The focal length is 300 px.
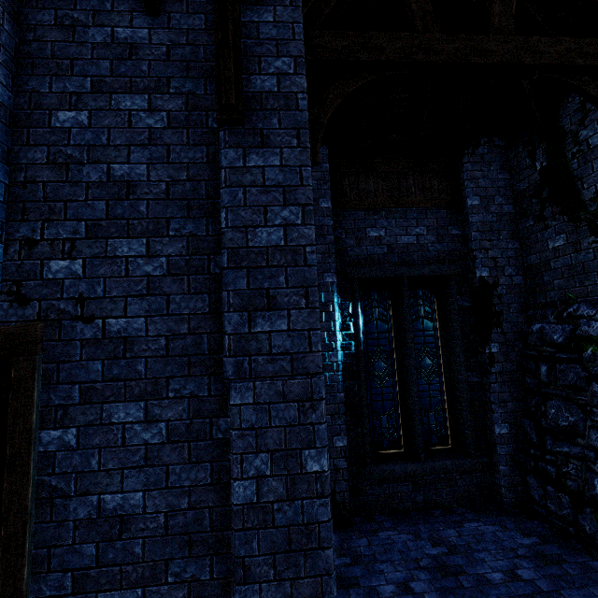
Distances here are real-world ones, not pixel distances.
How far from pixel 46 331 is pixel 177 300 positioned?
1.17 m

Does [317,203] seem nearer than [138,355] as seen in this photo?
No

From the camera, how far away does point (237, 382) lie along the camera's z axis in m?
2.45

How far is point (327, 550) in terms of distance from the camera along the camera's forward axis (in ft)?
7.68

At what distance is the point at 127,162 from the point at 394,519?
6734 millimetres

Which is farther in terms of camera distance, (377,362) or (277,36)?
(377,362)

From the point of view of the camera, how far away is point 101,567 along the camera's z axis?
248 centimetres

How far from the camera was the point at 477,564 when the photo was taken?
4250 mm

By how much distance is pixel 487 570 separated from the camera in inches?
163

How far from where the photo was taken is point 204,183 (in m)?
2.95

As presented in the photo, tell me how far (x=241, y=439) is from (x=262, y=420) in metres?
0.22

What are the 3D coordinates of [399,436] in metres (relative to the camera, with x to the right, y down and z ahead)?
(2.03, 2.78, 6.04)

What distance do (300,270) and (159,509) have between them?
7.82 feet

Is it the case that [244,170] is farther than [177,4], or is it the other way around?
[177,4]

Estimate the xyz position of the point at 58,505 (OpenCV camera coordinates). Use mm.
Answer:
(-2023, 1732, 2514)

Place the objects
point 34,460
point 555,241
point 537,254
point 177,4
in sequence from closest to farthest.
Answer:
point 34,460 → point 177,4 → point 555,241 → point 537,254

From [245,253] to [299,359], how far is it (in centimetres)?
102

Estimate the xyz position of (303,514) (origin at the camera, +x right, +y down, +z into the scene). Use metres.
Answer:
(0.03, 1.70, 2.36)

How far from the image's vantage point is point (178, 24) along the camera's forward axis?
3.14m

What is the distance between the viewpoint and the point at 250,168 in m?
2.70

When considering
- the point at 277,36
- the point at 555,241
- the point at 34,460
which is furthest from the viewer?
the point at 555,241

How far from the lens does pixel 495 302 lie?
5879 mm

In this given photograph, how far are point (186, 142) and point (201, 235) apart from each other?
98cm
